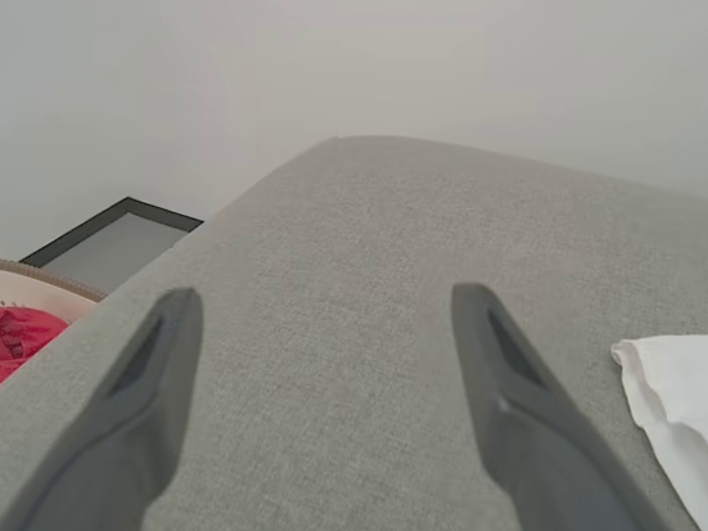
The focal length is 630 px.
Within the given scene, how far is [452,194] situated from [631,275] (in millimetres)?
129

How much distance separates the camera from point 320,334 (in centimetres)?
32.5

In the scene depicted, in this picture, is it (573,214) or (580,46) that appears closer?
(573,214)

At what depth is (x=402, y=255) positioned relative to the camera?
37.7 cm

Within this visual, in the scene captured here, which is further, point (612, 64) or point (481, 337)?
point (612, 64)

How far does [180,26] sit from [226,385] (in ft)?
2.28

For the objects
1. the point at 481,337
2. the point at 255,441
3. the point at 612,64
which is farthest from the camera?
the point at 612,64

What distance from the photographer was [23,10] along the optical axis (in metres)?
0.79

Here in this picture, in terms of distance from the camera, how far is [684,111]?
25.28 inches

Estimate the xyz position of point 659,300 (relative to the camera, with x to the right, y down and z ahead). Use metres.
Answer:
(0.160, 0.018, 0.340)

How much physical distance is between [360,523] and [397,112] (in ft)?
1.99

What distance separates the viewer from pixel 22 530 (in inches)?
2.45

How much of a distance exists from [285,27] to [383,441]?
632 mm

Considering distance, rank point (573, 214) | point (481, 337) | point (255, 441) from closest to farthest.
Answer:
point (481, 337) < point (255, 441) < point (573, 214)

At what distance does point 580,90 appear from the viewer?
0.67 metres

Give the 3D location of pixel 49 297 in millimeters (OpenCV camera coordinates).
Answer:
(-351, 37, 724)

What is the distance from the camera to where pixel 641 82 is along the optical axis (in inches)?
25.26

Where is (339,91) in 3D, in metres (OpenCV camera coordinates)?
(-0.019, -0.222, 0.796)

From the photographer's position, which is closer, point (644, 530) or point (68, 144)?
point (644, 530)

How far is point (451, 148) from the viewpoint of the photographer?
498mm

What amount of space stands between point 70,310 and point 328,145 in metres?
0.39

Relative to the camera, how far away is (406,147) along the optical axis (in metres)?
0.50

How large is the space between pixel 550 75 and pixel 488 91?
71 mm
